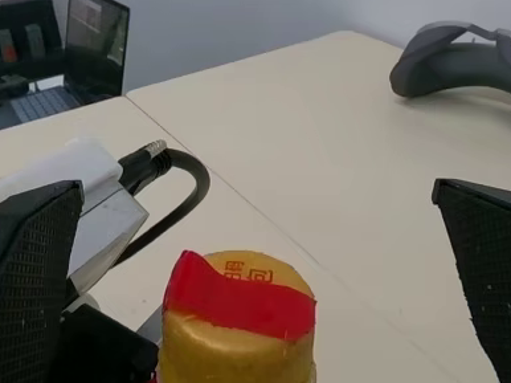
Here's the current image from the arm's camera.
[request] Estimate how far from the lens the yellow cap is. In inches, please.
[reply] 3.4 inches
[request] Figure out the length of the red strip label at [253, 305]. In inches, please.
[reply] 1.1 inches
